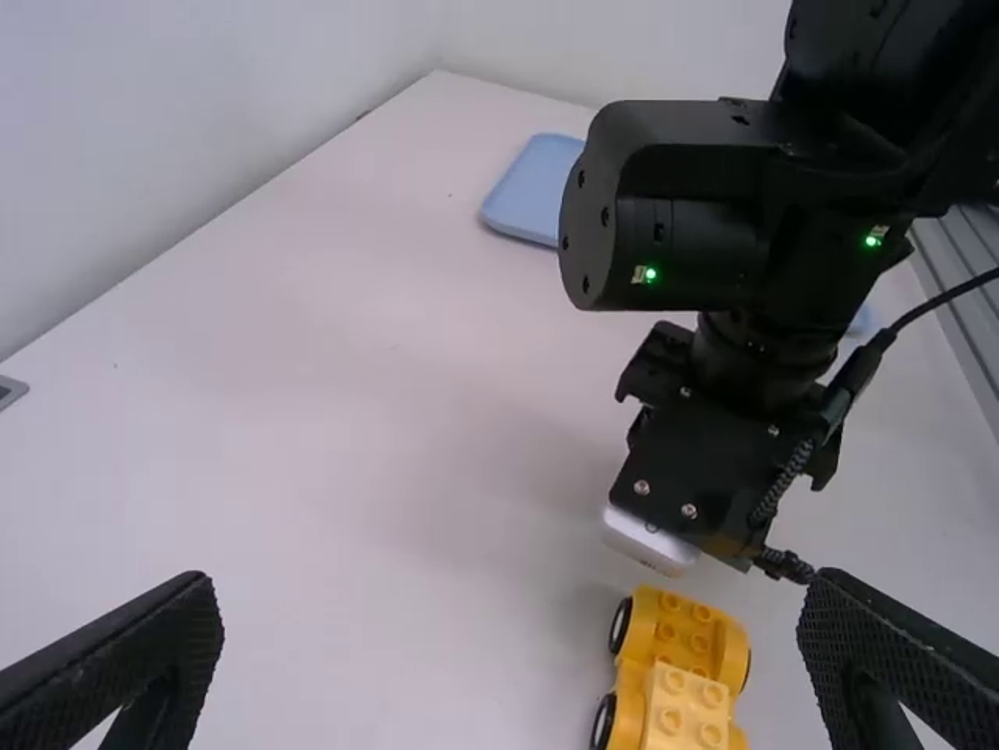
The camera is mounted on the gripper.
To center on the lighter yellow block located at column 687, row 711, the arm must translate right.
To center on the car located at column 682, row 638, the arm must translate right.
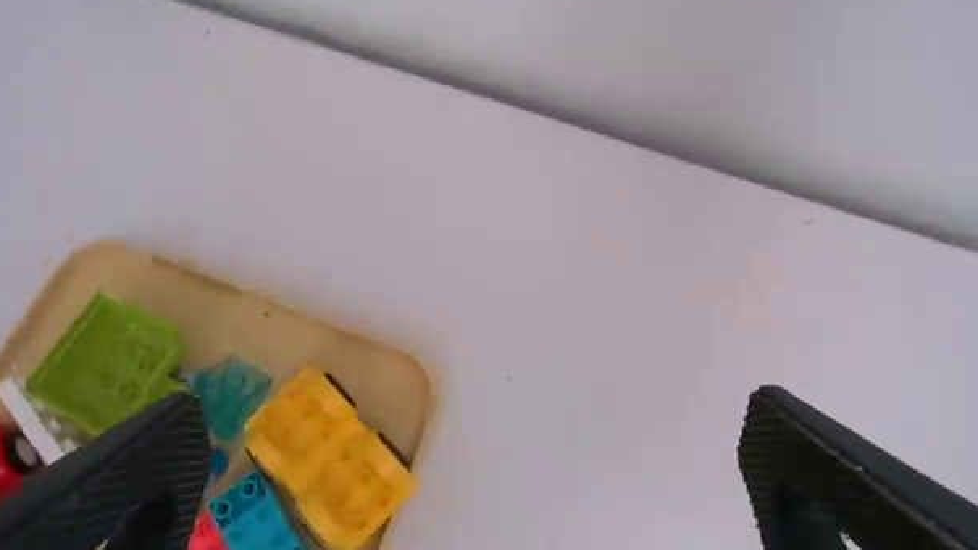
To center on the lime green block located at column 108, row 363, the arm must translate left.
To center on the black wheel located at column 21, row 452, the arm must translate left.
